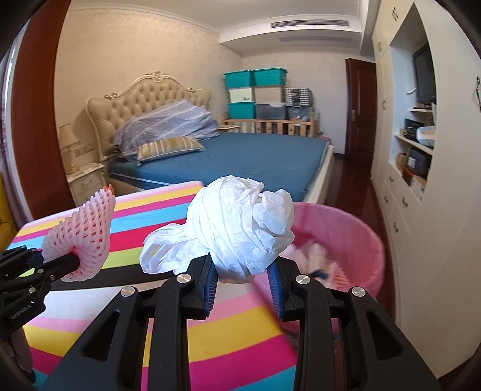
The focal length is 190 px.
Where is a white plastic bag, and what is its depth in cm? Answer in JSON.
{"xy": [241, 224], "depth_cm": 9.3}
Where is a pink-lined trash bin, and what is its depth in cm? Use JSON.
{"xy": [349, 242], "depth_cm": 32.0}
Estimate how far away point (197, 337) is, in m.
0.162
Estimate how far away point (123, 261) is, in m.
0.261
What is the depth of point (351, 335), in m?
0.047
